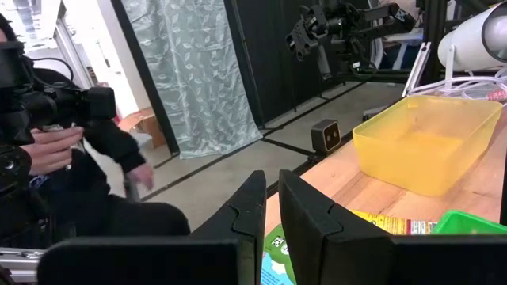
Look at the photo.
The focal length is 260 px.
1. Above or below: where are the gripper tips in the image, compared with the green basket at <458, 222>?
Above.
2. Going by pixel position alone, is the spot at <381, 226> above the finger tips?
No.
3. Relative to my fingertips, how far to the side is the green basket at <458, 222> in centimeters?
16.3 centimeters to the right.
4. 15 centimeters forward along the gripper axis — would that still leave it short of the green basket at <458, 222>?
No.
